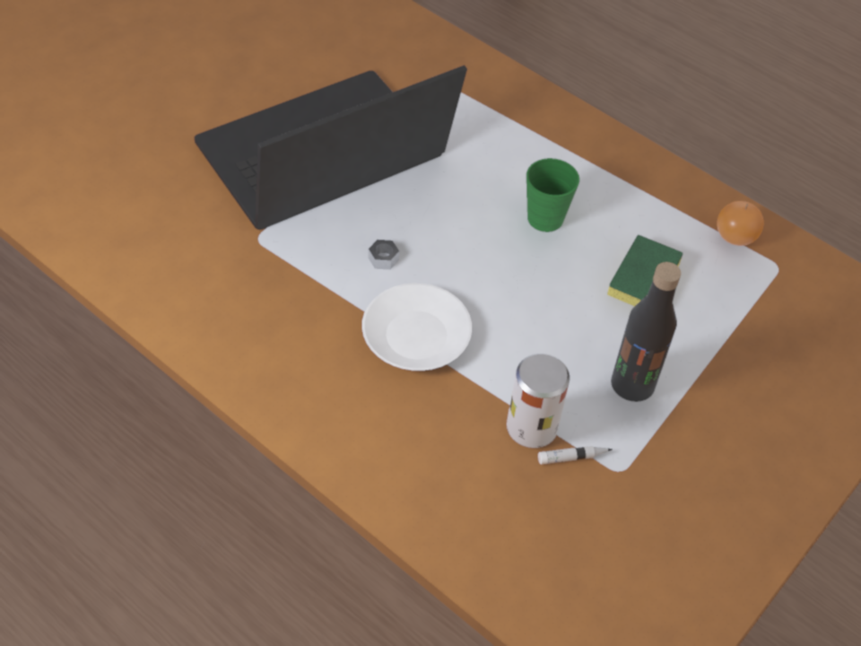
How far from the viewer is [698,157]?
10.383 ft

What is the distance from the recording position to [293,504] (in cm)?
247.0

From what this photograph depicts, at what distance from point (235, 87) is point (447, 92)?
0.411 meters

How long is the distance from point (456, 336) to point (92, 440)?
1.235m

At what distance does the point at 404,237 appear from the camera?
5.651 ft

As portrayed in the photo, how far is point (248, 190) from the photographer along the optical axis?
1.749 m

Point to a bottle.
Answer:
(647, 337)

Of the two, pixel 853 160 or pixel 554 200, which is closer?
pixel 554 200

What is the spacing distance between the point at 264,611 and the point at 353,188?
0.973 m

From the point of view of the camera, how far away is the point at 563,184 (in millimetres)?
1731

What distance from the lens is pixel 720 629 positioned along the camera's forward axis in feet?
4.504

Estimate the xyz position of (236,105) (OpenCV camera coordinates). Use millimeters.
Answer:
(-309, -346, 1878)

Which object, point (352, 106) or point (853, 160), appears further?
point (853, 160)

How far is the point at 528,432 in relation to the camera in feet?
4.861

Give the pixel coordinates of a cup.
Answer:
[552,183]

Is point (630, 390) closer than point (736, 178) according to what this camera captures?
Yes

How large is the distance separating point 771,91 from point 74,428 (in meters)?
2.100

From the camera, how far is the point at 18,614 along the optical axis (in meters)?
2.296

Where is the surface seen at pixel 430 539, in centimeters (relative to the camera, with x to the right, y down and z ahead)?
(-0.1, 26.1, 142.6)
